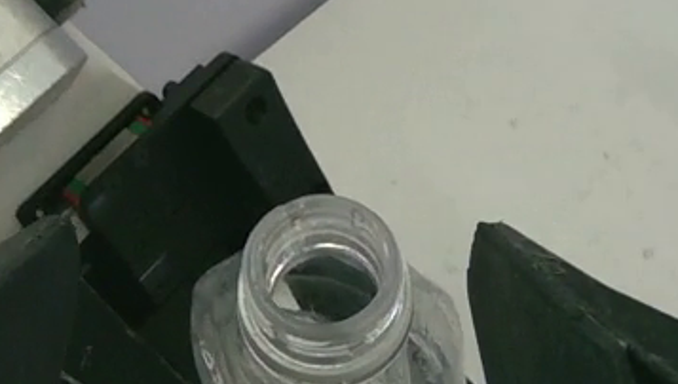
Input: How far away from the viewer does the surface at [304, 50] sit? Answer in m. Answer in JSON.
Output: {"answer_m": 0.728}
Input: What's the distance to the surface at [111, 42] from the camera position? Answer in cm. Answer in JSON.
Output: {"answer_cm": 66.5}
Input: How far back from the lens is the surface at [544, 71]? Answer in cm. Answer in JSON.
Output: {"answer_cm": 62.6}
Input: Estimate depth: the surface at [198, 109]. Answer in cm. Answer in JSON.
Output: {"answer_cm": 21.8}
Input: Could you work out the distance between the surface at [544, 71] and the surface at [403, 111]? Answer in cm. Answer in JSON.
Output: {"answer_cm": 11.1}
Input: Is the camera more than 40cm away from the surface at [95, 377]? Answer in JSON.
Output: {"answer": false}
